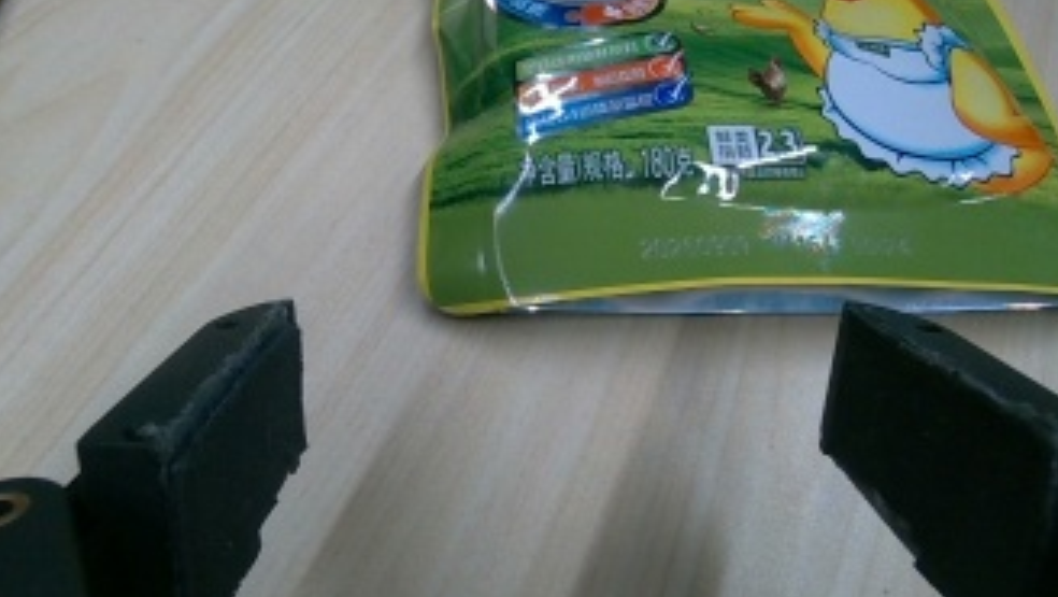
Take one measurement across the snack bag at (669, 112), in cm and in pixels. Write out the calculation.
Physical size ≈ 13.4 cm
Edge pixels: (446, 112), (1049, 112)
Size in the image = 1049 - 446 = 603 px
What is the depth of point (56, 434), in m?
0.121
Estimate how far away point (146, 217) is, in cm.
14.4
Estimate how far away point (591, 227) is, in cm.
13.3
